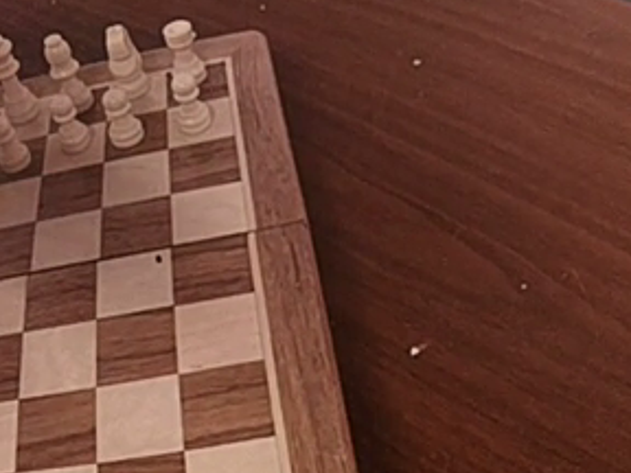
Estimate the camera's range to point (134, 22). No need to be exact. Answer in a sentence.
The distance from the camera to point (134, 22) is 0.45 metres.
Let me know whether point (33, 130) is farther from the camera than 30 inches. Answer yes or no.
No.
